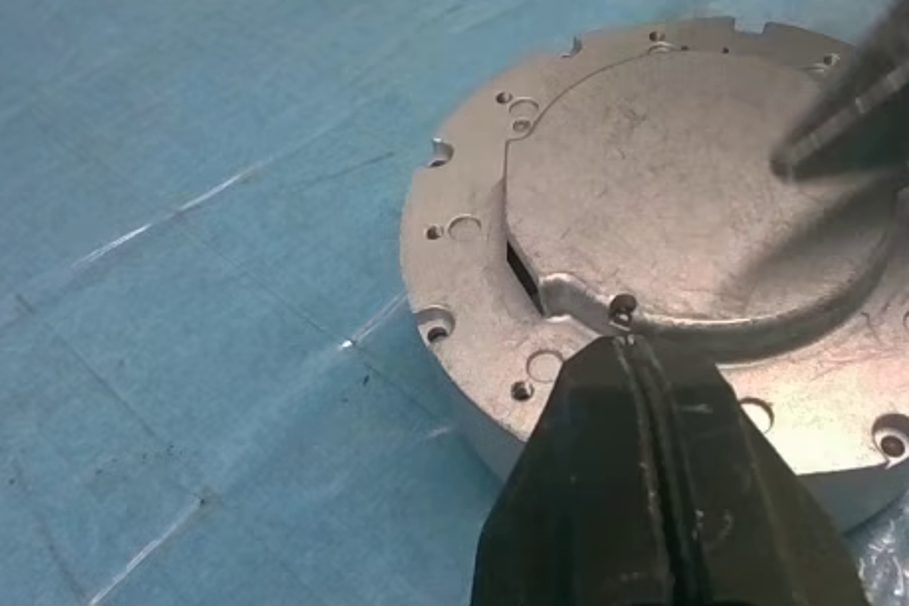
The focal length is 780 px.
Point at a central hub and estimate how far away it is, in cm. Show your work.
Location: (650, 216)
Endpoints: (507, 161), (896, 235)
Span in pixels = √((896 - 507)² + (235 - 161)²) = 396 px
Actual span ≈ 5.7 cm
Depth = focal length × actual span / span in pixels = 780 × 5.7 / 396 = 11.2 cm
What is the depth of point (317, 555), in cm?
12.7
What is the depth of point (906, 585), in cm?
11.8
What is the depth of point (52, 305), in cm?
16.7
